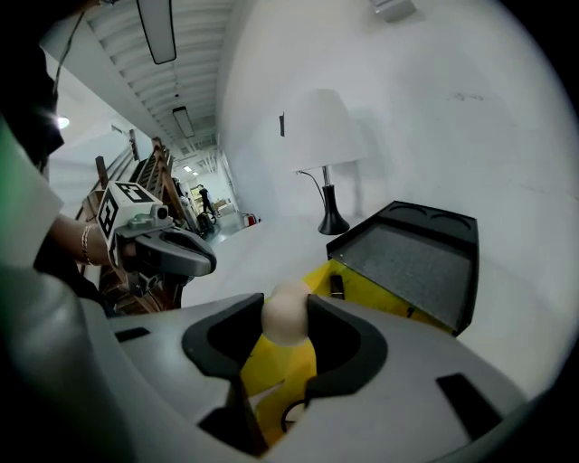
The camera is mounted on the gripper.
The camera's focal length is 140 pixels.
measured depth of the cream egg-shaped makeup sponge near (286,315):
0.09 m
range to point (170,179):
2.07 m
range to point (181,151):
2.99 m
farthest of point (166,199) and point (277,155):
point (166,199)
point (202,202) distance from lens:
3.44 m
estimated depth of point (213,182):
3.62 m
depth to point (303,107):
0.23 m
